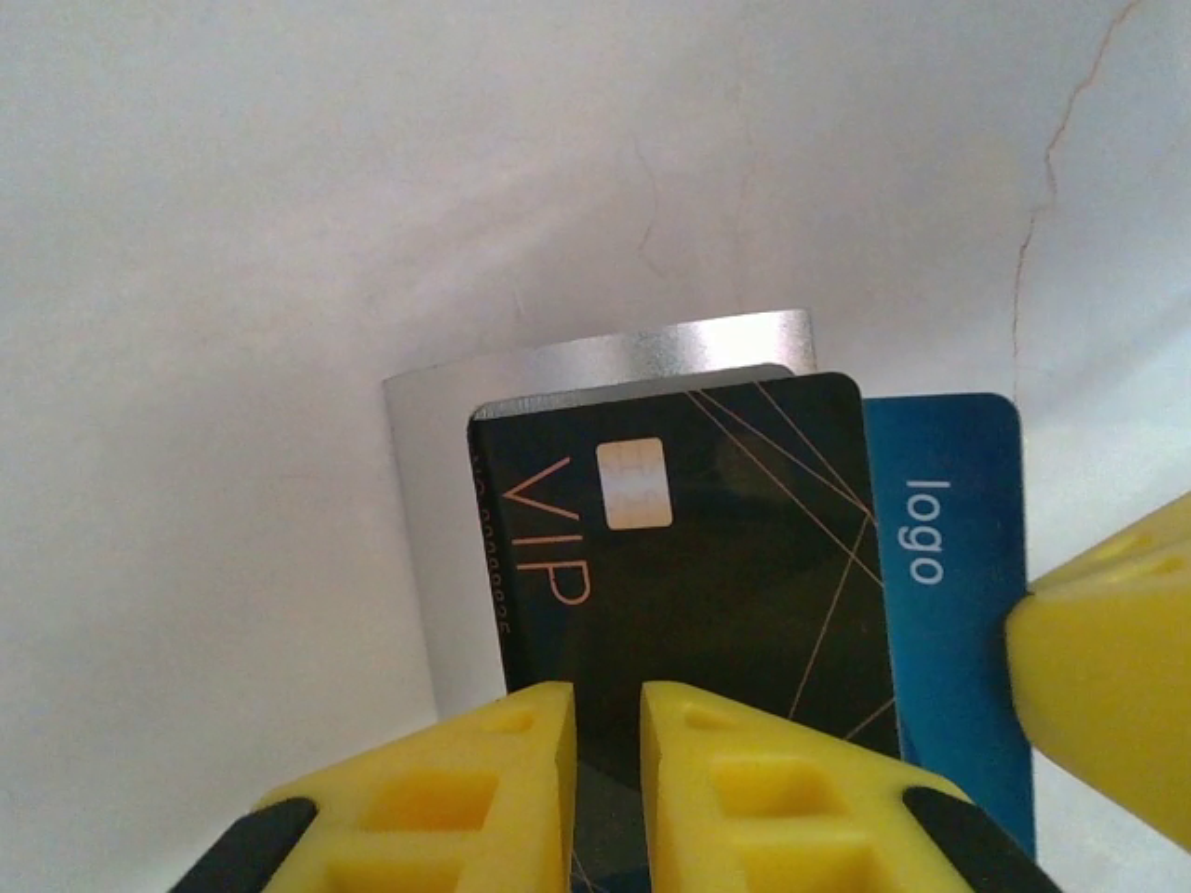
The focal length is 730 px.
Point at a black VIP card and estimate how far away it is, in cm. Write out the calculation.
Pixel: (683, 538)
Endpoints: (503, 651), (881, 601)
Size in the image = √((881 - 503)² + (651 - 601)²) = 381 px
Actual size ≈ 4.7 cm
Depth = focal length × actual size / size in the image = 730 × 4.7 / 381 = 9.0 cm
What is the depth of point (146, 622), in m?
0.096
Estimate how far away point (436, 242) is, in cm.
11.2
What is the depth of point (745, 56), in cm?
13.5
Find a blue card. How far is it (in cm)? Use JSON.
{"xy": [944, 454], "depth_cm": 8.5}
